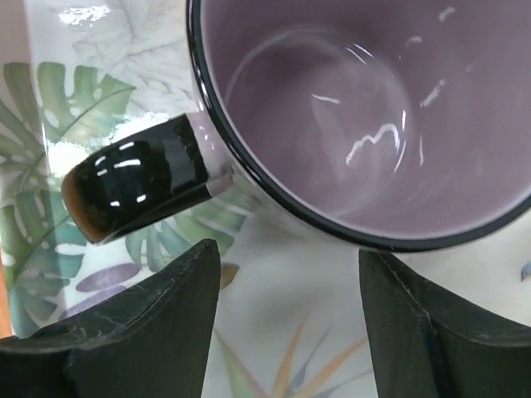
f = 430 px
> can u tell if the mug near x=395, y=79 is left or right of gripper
right
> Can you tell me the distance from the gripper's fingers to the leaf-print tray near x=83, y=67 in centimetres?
9.8
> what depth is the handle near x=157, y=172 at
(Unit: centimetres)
8.5
